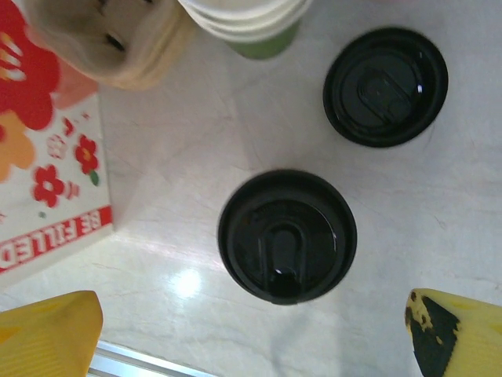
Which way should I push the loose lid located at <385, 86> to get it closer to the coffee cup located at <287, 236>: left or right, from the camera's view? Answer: Left.
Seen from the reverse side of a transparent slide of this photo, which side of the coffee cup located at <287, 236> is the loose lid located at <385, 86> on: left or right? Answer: Left.
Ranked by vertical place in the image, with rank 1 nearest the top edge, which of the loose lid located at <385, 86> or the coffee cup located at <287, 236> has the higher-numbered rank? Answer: The coffee cup.
